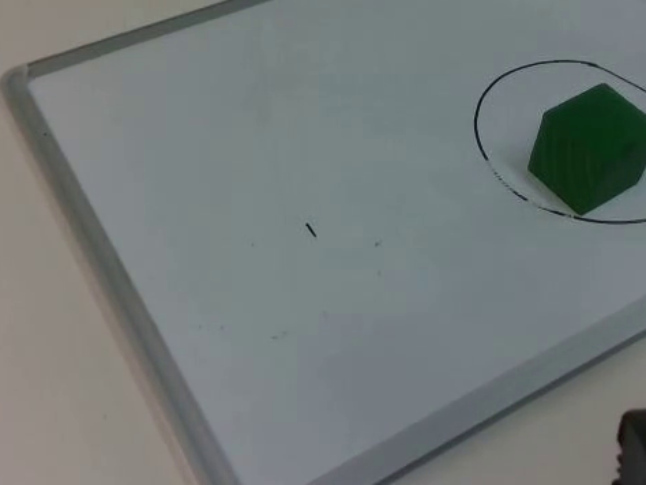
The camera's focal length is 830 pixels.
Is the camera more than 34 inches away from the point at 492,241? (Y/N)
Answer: N
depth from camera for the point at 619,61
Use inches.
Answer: 23.7 inches
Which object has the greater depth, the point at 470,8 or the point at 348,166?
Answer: the point at 470,8
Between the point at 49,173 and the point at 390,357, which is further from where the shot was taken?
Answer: the point at 49,173
